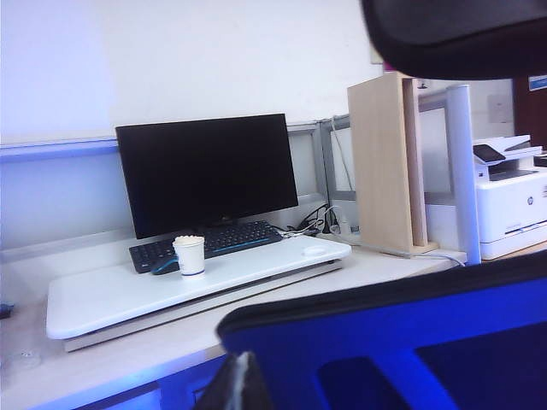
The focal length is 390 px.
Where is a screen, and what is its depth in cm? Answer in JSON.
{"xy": [209, 171], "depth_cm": 119.8}
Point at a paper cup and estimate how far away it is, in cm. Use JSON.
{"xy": [190, 254], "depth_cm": 90.5}
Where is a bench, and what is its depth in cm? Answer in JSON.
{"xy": [172, 346], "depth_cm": 68.9}
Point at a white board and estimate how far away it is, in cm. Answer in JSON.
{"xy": [112, 295], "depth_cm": 86.1}
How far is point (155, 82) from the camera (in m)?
1.20
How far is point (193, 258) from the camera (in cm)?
90.9
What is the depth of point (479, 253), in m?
1.02
